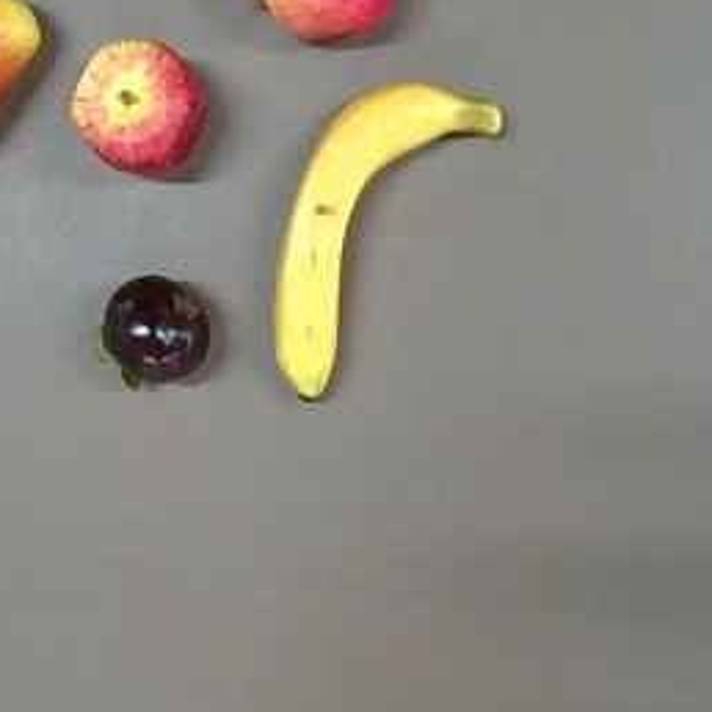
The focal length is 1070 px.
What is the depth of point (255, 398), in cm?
63.4
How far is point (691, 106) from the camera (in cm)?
59.7
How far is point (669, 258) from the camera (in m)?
0.609
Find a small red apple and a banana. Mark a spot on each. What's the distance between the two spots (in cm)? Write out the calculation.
Small red apple: at (142, 97), depth ≈ 55.4 cm
Banana: at (393, 122), depth ≈ 57.5 cm
Gap in the image plane ≈ 13.2 cm
Depth gap = 57.5 - 55.4 = 2.1 cm
Distance = sqrt(gap in the image plane^2 + depth gap^2) = sqrt(13.2^2 + 2.1^2) = 13.4 cm
